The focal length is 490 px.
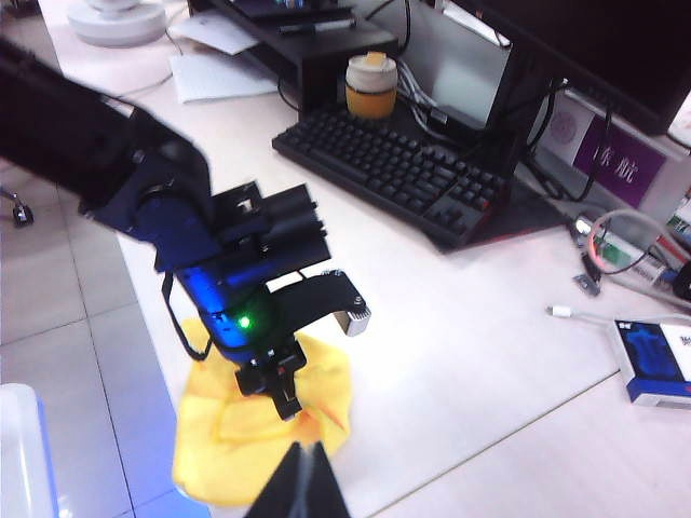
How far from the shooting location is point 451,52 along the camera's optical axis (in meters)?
0.869

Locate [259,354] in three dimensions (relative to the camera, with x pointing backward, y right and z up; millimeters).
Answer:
(-395, -74, -78)

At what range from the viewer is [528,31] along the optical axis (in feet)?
1.671

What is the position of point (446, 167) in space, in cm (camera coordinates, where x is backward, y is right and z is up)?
(-72.1, 13.9, 13.2)

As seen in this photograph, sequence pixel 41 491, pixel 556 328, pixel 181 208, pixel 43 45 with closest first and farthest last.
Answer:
pixel 181 208 < pixel 41 491 < pixel 556 328 < pixel 43 45

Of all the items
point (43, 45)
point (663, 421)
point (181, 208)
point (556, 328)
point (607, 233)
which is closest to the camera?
point (181, 208)

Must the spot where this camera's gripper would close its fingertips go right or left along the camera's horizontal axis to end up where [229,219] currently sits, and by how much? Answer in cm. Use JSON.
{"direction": "left", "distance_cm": 7.4}

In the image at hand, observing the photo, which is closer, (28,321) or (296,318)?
(296,318)

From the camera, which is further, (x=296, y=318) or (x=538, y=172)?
(x=538, y=172)

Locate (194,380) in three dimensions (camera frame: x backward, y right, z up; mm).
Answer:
(-471, -150, -118)

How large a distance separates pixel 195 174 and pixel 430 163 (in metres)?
0.483

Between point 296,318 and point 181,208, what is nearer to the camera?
point 181,208

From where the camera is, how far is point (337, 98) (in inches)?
34.85

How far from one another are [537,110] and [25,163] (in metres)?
0.588

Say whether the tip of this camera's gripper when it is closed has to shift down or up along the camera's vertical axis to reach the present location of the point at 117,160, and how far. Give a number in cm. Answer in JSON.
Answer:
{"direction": "up", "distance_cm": 9.1}

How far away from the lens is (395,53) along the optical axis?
0.907 m

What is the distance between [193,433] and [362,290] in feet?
0.838

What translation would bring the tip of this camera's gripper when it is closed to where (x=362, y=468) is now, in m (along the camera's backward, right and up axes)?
(-0.353, 0.018, -0.156)

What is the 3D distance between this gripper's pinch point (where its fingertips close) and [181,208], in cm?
22.9

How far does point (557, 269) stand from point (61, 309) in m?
1.632

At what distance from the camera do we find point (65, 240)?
6.308 ft

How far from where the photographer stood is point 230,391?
1.536 ft

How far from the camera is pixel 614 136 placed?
625mm

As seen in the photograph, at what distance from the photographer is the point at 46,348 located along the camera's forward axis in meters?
1.563

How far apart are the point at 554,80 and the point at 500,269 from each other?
0.245 m

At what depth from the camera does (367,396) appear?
502 millimetres

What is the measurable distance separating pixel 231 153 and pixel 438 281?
1.347 feet
